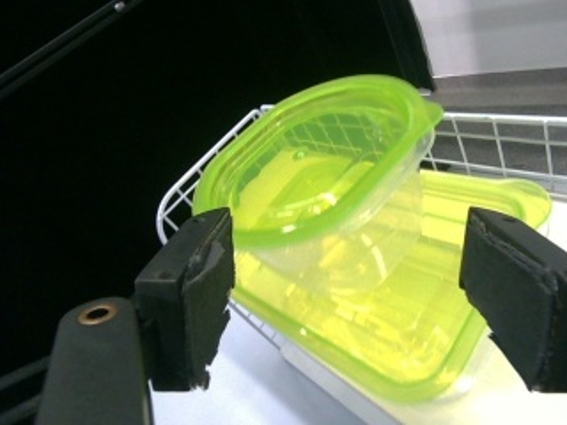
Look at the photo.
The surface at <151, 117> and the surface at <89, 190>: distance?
0.271 m

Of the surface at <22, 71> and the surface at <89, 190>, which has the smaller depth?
the surface at <22, 71>

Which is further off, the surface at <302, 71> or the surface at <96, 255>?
the surface at <302, 71>

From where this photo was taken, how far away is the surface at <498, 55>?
1.610 m

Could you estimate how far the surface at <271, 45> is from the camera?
1.337 m

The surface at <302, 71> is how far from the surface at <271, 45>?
0.157 m

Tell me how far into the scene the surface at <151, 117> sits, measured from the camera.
1.169 m

